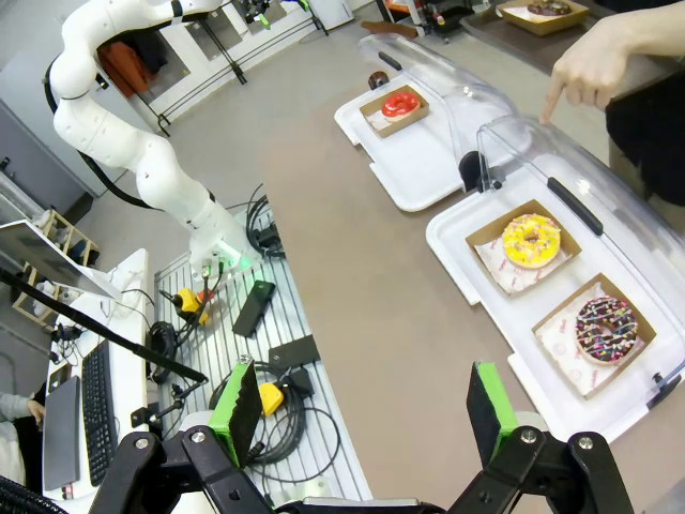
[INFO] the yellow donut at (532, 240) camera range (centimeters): 55
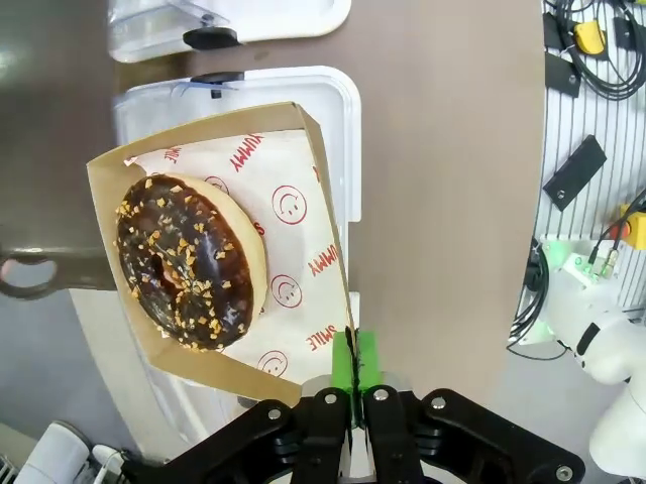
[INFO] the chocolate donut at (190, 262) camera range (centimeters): 14
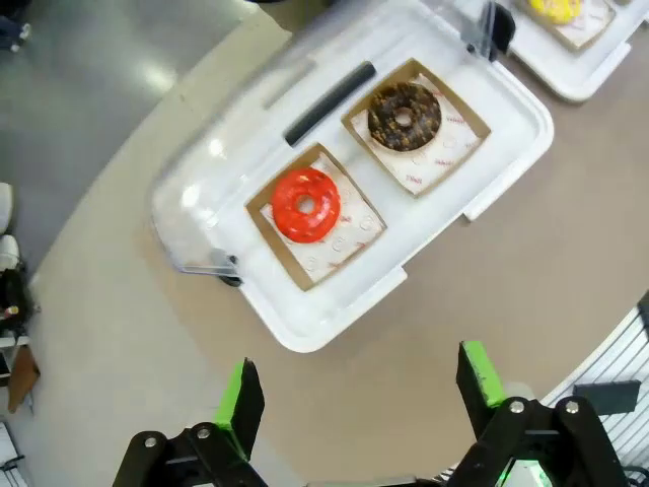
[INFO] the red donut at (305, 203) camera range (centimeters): 46
